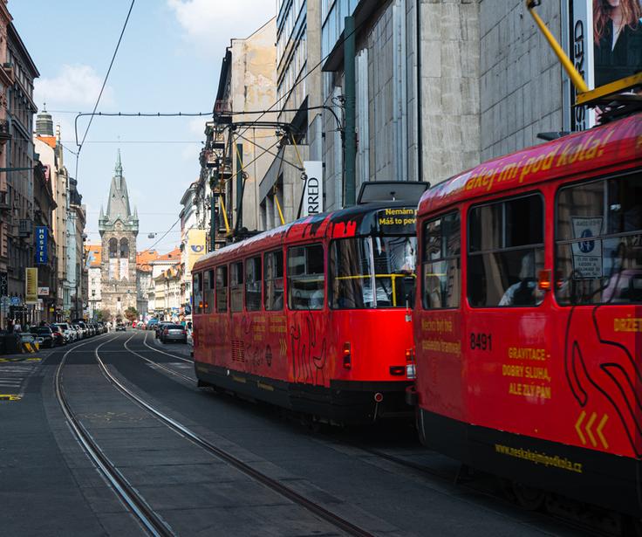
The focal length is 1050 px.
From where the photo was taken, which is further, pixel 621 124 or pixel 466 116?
pixel 466 116

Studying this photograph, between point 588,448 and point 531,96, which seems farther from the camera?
point 531,96

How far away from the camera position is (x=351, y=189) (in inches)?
701

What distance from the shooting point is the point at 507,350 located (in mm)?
7922

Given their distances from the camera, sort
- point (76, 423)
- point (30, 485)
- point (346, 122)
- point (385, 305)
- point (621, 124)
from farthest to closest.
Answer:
point (346, 122), point (76, 423), point (385, 305), point (30, 485), point (621, 124)

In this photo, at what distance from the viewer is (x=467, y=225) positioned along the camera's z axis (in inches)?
343

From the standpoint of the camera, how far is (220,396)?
69.1 ft

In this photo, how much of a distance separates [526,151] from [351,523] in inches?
123

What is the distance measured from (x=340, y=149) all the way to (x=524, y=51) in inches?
572

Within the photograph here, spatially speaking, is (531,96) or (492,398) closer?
(492,398)

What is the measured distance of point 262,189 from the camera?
192 feet

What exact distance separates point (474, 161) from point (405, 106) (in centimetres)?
268

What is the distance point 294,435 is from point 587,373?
7.63 metres

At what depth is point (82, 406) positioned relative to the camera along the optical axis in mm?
18719

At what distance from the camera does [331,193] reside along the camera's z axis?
37.1 m

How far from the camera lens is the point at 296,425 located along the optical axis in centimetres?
1520

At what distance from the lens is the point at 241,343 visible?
1719cm

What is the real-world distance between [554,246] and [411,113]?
19.5 metres

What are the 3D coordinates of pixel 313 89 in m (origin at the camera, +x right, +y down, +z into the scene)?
(-0.31, -7.36, 43.03)

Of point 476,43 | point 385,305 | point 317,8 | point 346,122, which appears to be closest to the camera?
point 385,305

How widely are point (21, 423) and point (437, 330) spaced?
8.61m

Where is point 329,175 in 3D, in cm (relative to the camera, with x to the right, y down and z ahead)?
(30, -331, 3747)

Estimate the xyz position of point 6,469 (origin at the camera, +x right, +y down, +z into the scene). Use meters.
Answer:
(-3.28, 2.09, 10.91)
